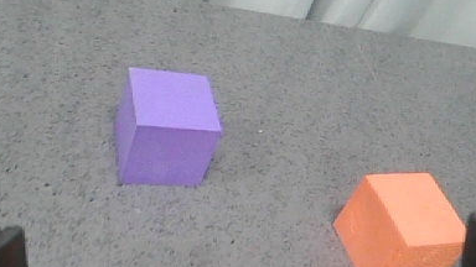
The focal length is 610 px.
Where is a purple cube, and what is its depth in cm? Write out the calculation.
Location: (167, 115)
Endpoints: (166, 183), (170, 72)
Apparent span = √((170 − 166)² + (183 − 72)²) = 111 px
Real span ≈ 8.2 cm
Depth = focal length × real span / apparent span = 610 × 8.2 / 111 = 45.1 cm
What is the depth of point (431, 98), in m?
0.659
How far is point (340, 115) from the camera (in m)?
0.582
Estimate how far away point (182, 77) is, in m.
0.451
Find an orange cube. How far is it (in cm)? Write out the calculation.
Location: (402, 231)
Endpoints: (350, 255), (449, 204)
Apparent span = √((449 − 350)² + (255 − 204)²) = 111 px
Real span ≈ 8.0 cm
Depth = focal length × real span / apparent span = 610 × 8.0 / 111 = 44.0 cm
